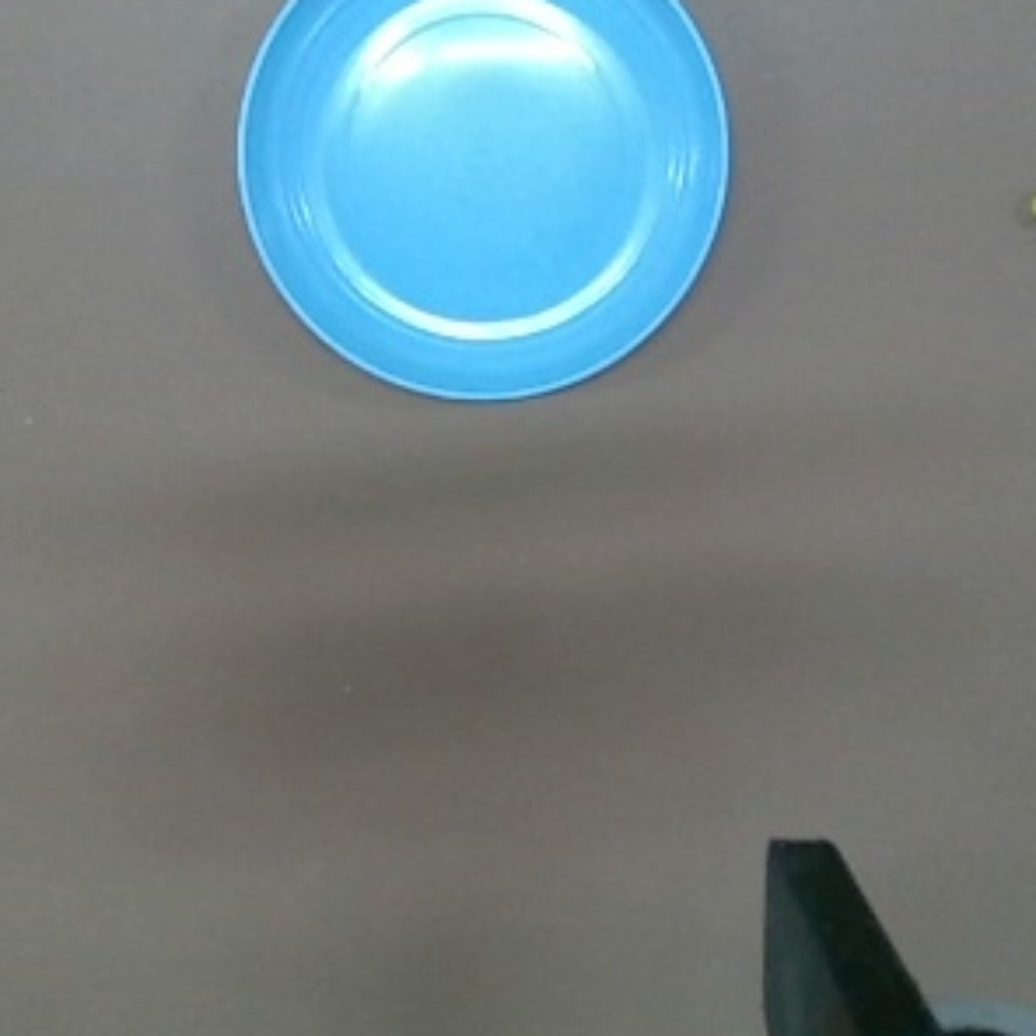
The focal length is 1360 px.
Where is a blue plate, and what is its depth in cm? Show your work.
Pixel: (488, 99)
Endpoints: (243, 152), (726, 152)
Span in the image = 726 − 243 = 483 px
Physical span ≈ 19.4 cm
Distance = focal length × physical span ÷ span in the image = 1360 × 19.4 ÷ 483 = 54.6 cm
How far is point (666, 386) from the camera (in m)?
0.583
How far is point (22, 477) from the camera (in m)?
0.598
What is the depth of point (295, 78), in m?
0.551
